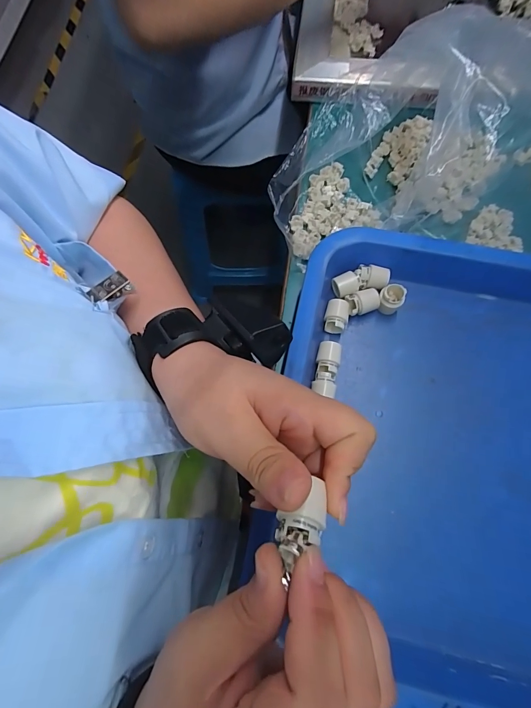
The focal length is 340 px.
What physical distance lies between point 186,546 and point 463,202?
399 millimetres

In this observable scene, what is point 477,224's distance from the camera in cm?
34.2

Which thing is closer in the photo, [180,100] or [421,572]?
[421,572]

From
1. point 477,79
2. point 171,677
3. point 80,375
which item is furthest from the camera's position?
point 477,79

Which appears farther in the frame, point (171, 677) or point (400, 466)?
point (400, 466)

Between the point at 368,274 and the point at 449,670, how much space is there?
0.982 feet

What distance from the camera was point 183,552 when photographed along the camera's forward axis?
232 mm

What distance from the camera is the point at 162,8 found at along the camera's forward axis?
0.327 metres

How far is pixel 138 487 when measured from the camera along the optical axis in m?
0.183

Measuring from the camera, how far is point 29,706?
0.127 meters

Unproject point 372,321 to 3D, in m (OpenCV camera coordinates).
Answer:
(0.100, -0.030, 0.319)

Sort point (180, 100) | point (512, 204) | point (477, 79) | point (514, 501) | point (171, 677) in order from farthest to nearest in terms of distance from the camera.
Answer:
point (180, 100)
point (512, 204)
point (514, 501)
point (477, 79)
point (171, 677)

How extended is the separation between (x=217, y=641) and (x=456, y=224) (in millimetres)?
387

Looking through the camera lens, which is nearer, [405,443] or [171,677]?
[171,677]

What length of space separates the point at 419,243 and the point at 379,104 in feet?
0.525

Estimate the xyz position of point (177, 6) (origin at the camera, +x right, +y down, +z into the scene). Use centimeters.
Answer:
(-8.3, -32.8, 32.2)

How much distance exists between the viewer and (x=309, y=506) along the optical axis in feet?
0.471

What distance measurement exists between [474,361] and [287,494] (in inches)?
10.20

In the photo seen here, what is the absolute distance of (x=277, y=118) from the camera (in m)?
0.591

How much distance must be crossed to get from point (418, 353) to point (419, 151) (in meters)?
0.225

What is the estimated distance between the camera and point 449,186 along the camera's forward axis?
0.347 m

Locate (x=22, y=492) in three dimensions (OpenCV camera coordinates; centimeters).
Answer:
(-10.5, 6.0, 14.7)

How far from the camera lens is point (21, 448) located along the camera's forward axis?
141 millimetres
